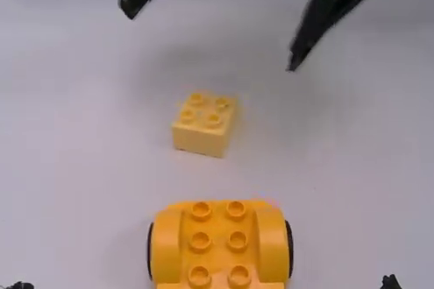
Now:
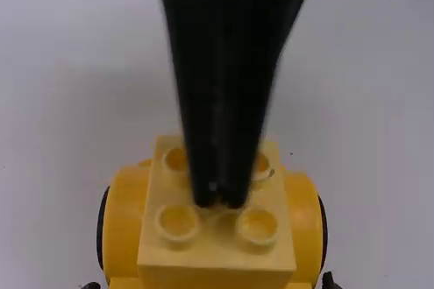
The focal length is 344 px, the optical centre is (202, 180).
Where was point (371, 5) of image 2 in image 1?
[377, 55]
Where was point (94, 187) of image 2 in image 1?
hidden
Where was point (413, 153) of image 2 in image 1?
[403, 188]
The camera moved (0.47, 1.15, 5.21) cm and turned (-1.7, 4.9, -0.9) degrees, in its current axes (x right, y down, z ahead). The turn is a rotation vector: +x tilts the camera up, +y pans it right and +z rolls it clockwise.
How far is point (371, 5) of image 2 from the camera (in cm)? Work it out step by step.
Same point in image 1: (377, 55)
Lens distortion: small
Without the rotation = (377, 55) rotated by (1.7, -4.9, 0.9) degrees = (345, 51)
Disparity in y = 51 − 5 = 46 px
Pixels from centre = 51 − 180 = -129 px
Depth = (focal length × move down − pixels from centre × move ahead) ÷ disparity = (344 × 1.15 − (-129) × 5.21) ÷ 46 = (395.6 − (-672.09)) ÷ 46 = 1067.69 ÷ 46 = 23.2 cm
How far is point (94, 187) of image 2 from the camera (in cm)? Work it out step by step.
Same point in image 1: hidden, so can't triangulate
Depth ≈ 12.8 cm
